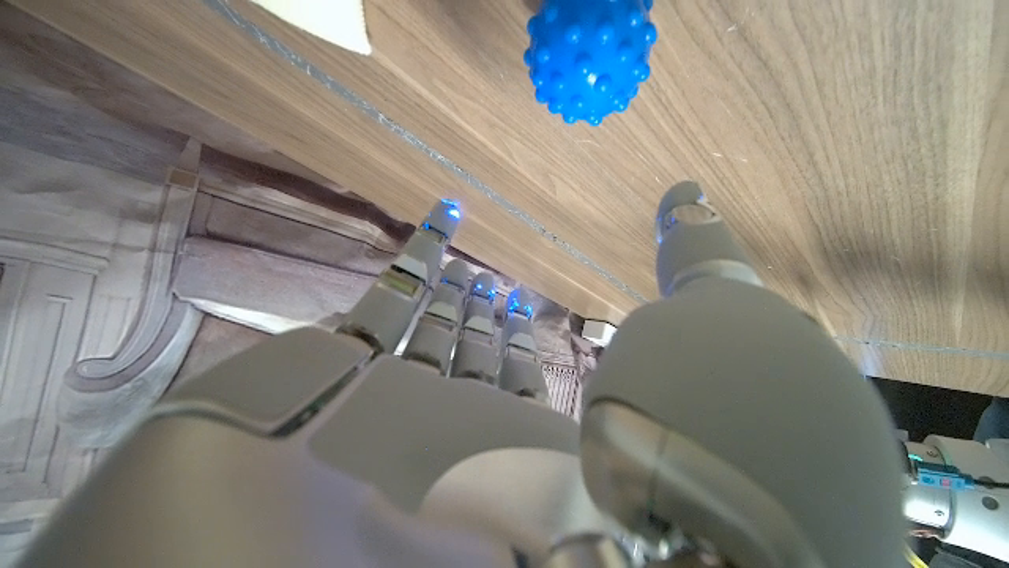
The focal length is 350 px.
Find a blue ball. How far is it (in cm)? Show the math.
Location: (593, 37)
Edge pixels: (525, 63), (647, 63)
Apparent span = 647 - 525 = 122 px
Real span ~ 5.4 cm
Distance from the camera = focal length * real span / apparent span = 350 * 5.4 / 122 = 15.5 cm
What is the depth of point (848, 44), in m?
0.16
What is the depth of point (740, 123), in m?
0.22
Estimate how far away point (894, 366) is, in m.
0.54
